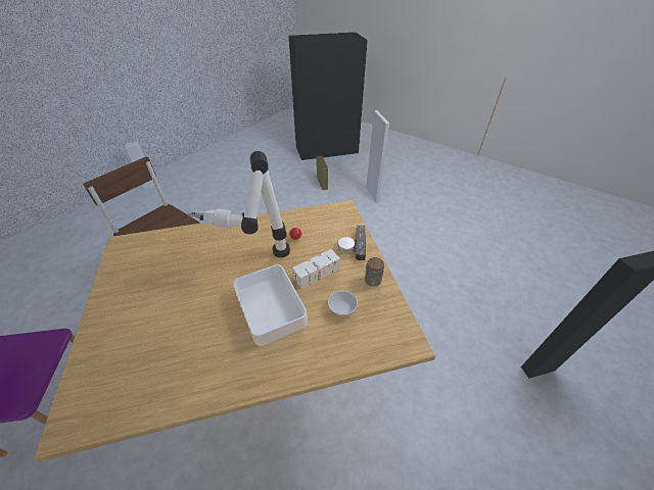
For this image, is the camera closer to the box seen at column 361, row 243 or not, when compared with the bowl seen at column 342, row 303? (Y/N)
N
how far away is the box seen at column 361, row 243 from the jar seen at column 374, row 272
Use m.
about 0.24 m
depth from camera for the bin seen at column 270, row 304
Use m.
about 1.29 m
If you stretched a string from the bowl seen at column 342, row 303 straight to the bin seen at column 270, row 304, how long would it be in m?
about 0.29 m
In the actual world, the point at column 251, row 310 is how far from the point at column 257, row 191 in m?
about 0.46 m
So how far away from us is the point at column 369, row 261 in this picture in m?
about 1.31 m
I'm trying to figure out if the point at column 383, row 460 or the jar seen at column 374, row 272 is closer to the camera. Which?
the jar seen at column 374, row 272
